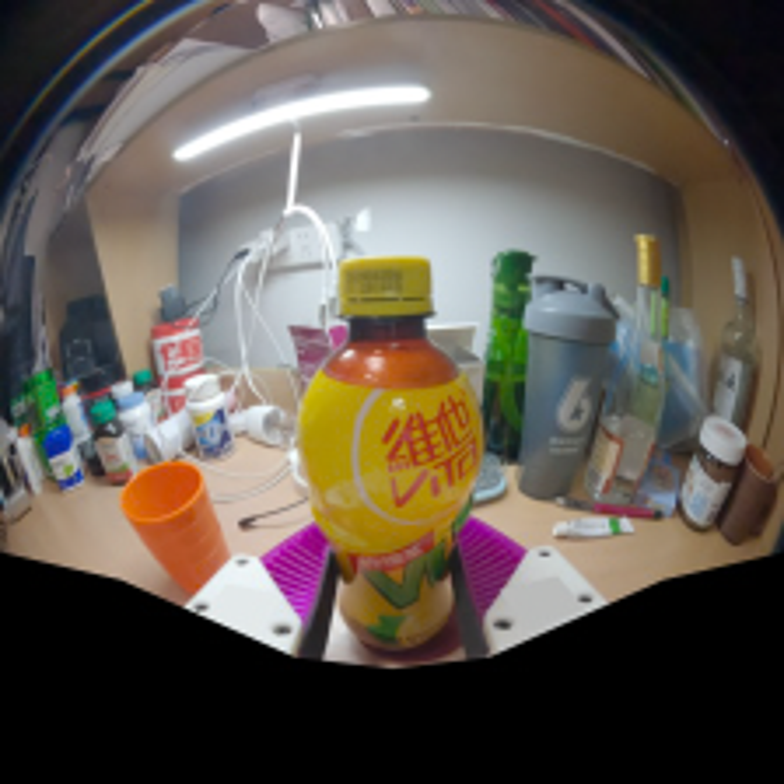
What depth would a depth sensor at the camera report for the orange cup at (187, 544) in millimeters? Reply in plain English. The distance from the camera to the orange cup at (187, 544) is 147 millimeters.
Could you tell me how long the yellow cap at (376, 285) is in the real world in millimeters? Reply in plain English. The length of the yellow cap at (376, 285) is about 24 millimeters.
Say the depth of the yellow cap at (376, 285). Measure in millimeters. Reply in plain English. The z-distance from the camera to the yellow cap at (376, 285) is 79 millimeters.
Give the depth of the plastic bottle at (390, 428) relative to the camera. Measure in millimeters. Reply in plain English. Relative to the camera, the plastic bottle at (390, 428) sits at a depth of 77 millimeters.
